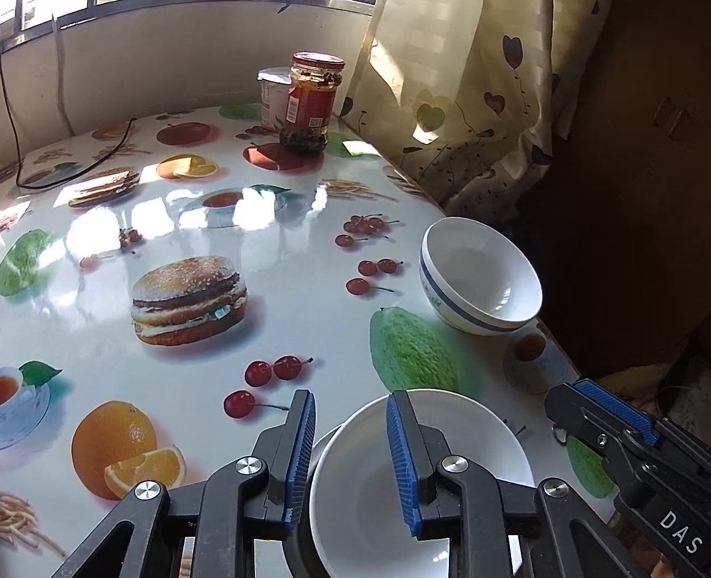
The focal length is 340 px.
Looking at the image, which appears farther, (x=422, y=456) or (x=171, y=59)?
(x=171, y=59)

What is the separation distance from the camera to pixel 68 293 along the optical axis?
0.20 m

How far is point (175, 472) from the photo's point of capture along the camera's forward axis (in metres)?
0.15

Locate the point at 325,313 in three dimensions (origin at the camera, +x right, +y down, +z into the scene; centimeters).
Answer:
(-2.3, 1.9, 25.9)

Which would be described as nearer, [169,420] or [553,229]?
[169,420]

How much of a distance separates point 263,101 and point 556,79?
71.8 centimetres

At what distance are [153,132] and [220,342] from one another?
0.39 metres

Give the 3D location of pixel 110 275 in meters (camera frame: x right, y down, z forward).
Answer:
(-0.204, -0.015, 0.229)

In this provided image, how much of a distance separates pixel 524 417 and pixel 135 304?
1.063ft

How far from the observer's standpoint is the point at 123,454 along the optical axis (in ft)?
0.49

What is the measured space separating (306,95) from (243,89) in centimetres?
25.7

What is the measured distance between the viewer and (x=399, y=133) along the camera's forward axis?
1.818 ft

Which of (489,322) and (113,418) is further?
(489,322)

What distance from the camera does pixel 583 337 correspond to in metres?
0.84

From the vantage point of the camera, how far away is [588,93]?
65.1 cm

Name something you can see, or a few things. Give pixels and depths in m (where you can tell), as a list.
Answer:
- dark metal dish (306,567): 0.112 m
- curtain (460,67): 0.446 m
- white plate (364,523)
- glossy fruit-print tablecloth (175,232): 0.277 m
- sauce jar (315,103): 0.368 m

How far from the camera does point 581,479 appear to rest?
0.21 meters

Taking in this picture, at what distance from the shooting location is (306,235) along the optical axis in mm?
314
